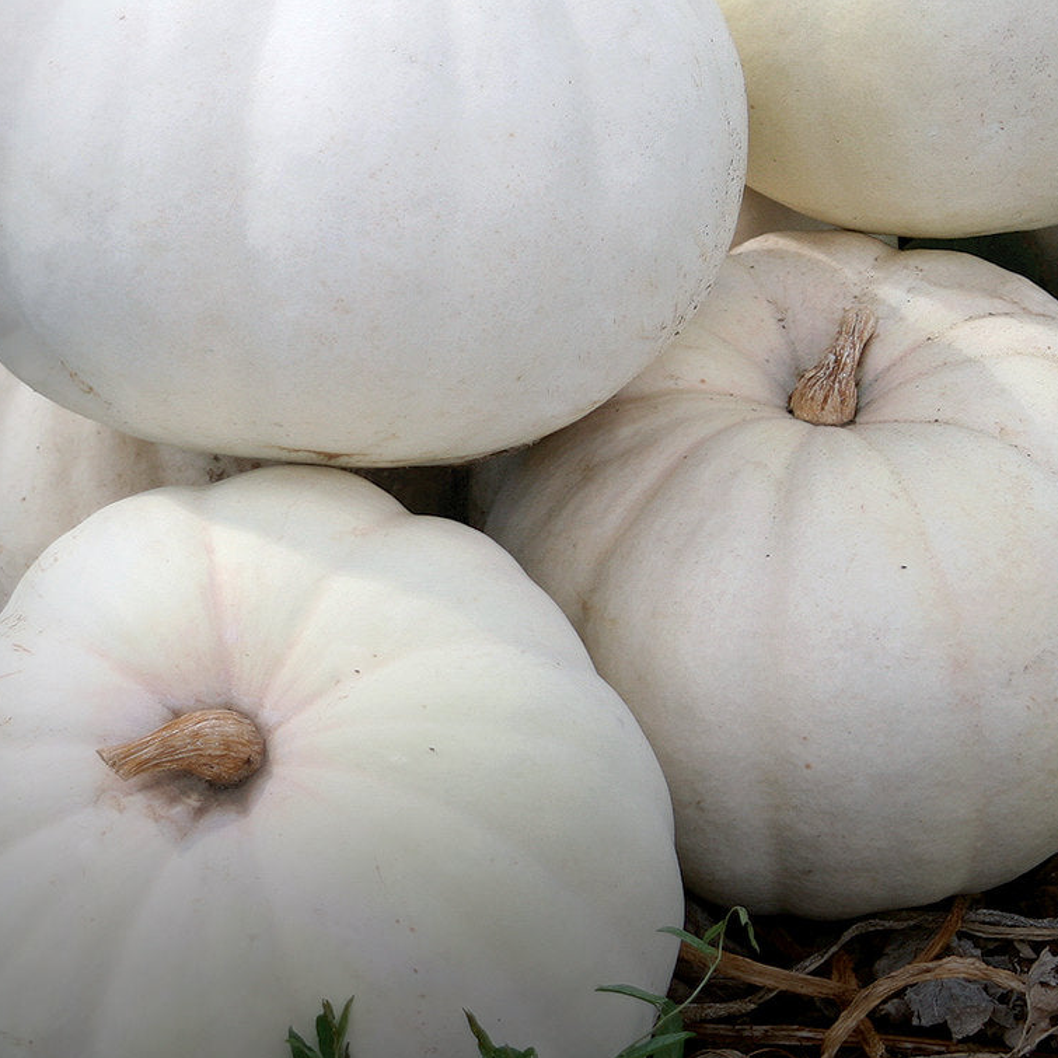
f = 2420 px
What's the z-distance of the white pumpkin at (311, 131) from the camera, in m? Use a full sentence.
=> The distance from the camera to the white pumpkin at (311, 131) is 0.716 metres.
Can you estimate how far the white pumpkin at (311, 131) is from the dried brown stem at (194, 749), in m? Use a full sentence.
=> In the real scene, the dried brown stem at (194, 749) and the white pumpkin at (311, 131) are separated by 0.184 metres, point to point.
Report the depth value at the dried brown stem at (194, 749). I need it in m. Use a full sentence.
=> The photo places the dried brown stem at (194, 749) at a depth of 0.702 metres.
